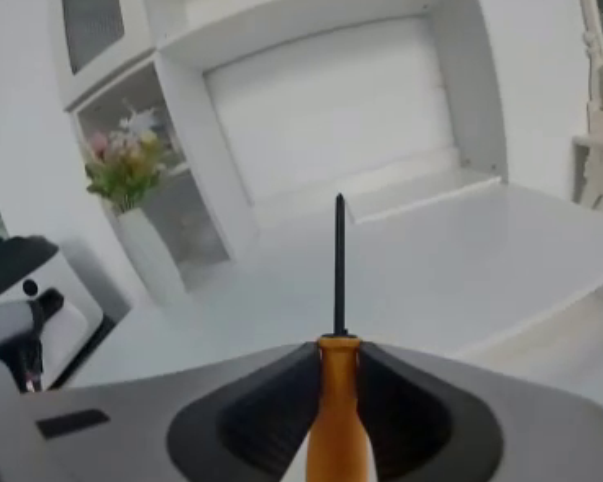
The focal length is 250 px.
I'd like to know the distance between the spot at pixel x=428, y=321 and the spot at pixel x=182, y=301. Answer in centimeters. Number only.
49.1
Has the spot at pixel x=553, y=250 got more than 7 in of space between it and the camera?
yep
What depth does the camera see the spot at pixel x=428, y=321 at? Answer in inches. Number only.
10.6
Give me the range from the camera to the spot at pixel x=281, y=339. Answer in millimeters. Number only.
337
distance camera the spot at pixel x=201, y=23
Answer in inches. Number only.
15.4
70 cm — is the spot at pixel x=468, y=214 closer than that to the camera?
yep
